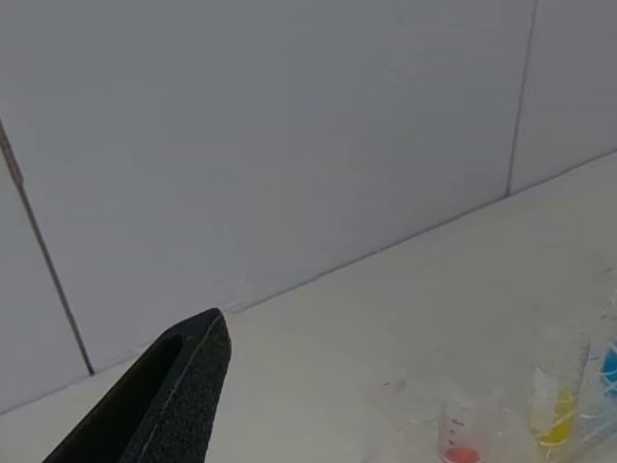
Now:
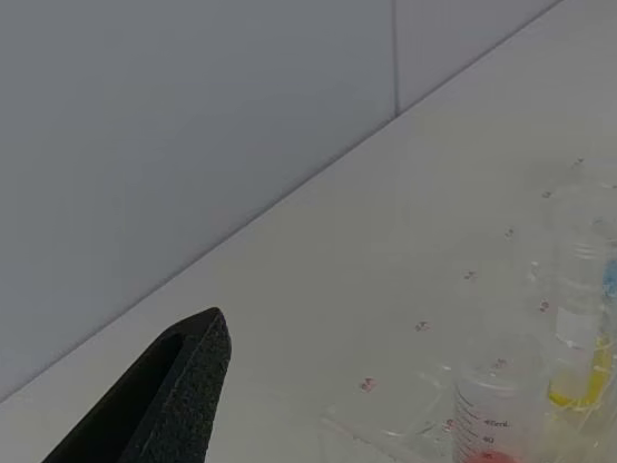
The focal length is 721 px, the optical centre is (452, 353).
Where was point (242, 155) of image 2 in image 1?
[376, 205]
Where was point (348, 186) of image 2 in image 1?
[449, 242]
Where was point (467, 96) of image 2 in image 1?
[566, 189]
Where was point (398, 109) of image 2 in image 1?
[508, 189]
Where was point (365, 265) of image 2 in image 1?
[442, 304]
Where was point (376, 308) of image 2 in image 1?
[439, 337]
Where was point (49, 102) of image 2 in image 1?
[257, 155]
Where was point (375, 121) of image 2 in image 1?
[487, 196]
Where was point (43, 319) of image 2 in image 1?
[216, 289]
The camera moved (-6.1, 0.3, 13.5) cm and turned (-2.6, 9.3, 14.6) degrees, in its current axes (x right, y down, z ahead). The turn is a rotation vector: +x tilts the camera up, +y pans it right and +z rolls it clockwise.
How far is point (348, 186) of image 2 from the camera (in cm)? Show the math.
Match in image 1: (449, 242)
Lens distortion: small
Corrected for the turn = (449, 242) rotated by (2.6, -9.3, -14.6) degrees = (299, 226)
Parallax in x = 299 − 348 = -49 px
Pixels from centre = 299 − 452 = -153 px
Depth = (focal length × move right − pixels from centre × move ahead) / parallax = (721 × (-6.1) − (-153) × 13.5) / (-49) = (-4398.1 − (-2065.5)) / (-49) = -2332.6 / (-49) = 47.6 cm
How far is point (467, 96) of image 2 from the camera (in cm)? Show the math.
Match in image 1: (566, 189)
Lens distortion: small
Corrected for the turn = (566, 189) rotated by (2.6, -9.3, -14.6) degrees = (401, 147)
Parallax in x = 401 − 467 = -66 px
Pixels from centre = 401 − 452 = -51 px
Depth = (focal length × move right − pixels from centre × move ahead) / parallax = (721 × (-6.1) − (-51) × 13.5) / (-66) = (-4398.1 − (-688.5)) / (-66) = -3709.6 / (-66) = 56.2 cm
